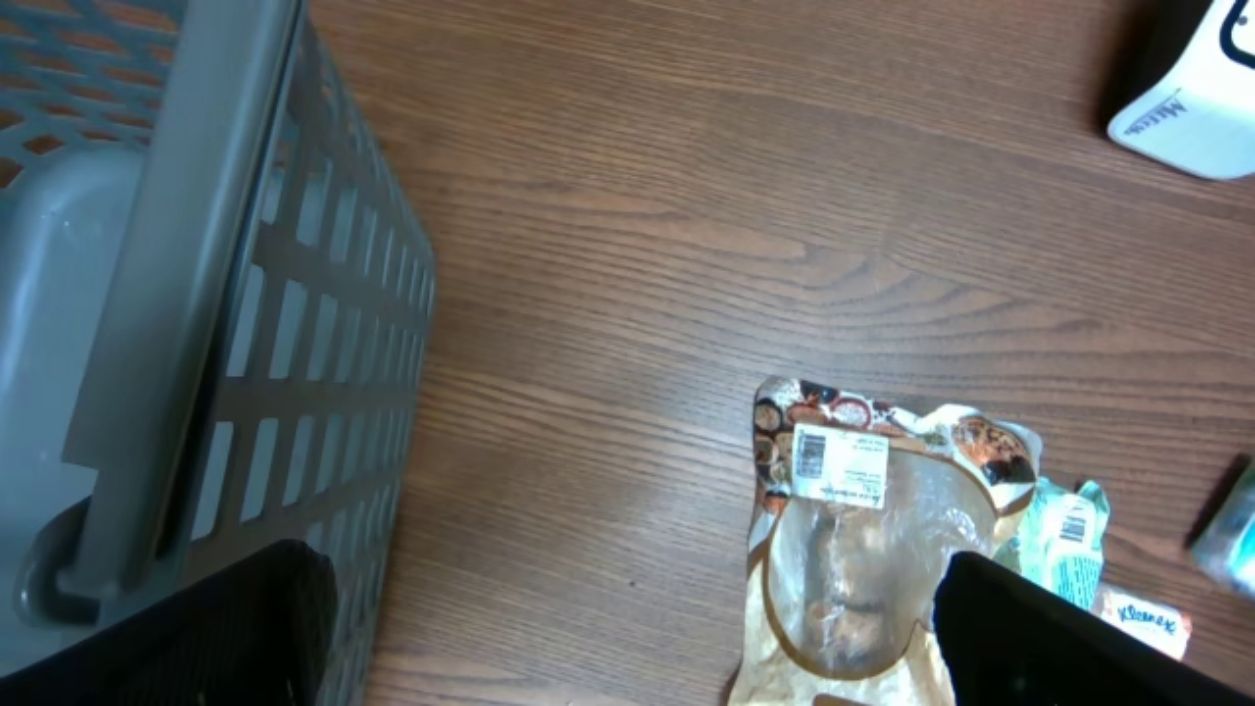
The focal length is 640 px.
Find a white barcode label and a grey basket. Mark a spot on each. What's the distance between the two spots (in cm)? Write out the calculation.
White barcode label: at (838, 457), depth ≈ 34.0 cm
Grey basket: at (220, 265), depth ≈ 10.6 cm
Difference across the image ≈ 19.3 cm
Depth difference = 34.0 - 10.6 = 23.4 cm
Straight-line distance = sqrt(difference across the image^2 + depth difference^2) = sqrt(19.3^2 + 23.4^2) = 30.3 cm
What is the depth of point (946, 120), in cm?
39.4
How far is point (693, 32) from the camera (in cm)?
39.6
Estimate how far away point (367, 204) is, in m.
0.211
